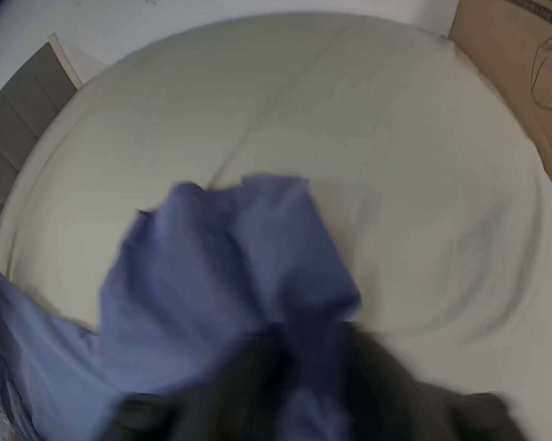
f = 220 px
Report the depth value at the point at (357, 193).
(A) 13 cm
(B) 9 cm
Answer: (A) 13 cm
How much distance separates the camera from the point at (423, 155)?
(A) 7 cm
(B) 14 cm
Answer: (B) 14 cm
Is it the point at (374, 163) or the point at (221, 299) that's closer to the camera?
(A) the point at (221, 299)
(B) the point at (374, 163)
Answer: (A) the point at (221, 299)
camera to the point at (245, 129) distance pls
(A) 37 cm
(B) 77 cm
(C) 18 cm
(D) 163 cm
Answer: (C) 18 cm
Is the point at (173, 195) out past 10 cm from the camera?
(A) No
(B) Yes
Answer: (B) Yes
